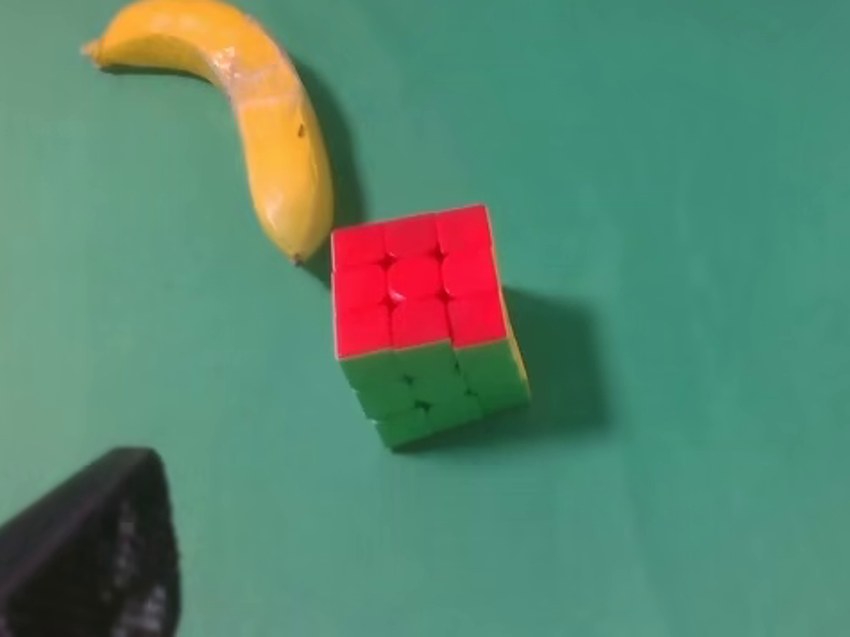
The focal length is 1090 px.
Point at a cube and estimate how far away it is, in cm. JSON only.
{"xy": [428, 355], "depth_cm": 37.0}
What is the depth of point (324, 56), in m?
0.549
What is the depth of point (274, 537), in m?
0.390
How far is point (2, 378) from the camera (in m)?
0.438
